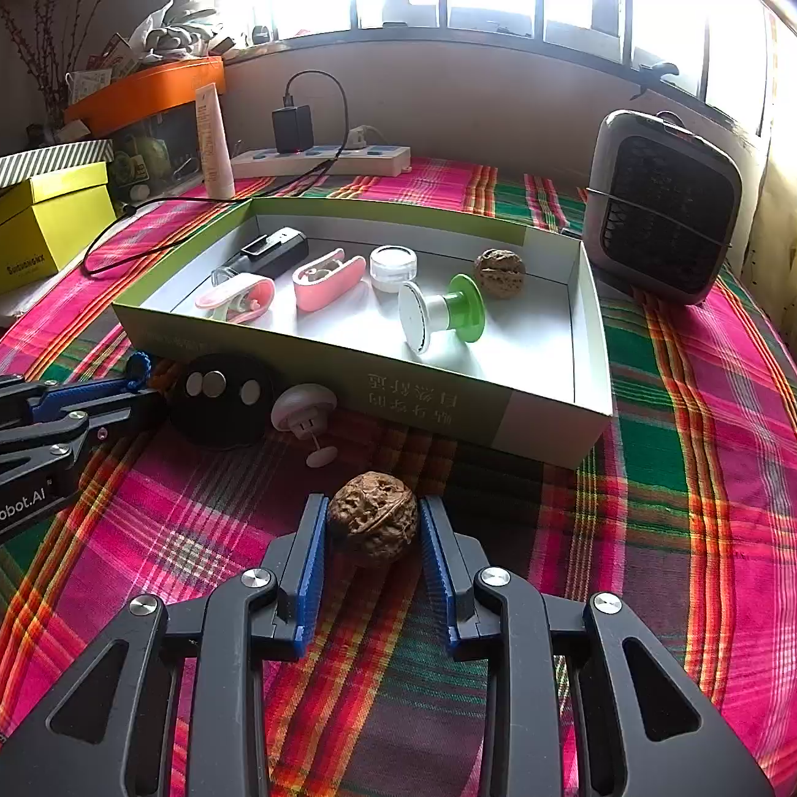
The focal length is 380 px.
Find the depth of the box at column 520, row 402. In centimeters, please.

11.9 centimeters

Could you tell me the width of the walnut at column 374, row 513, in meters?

0.028 meters

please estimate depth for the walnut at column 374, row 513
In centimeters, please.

10.6 centimeters

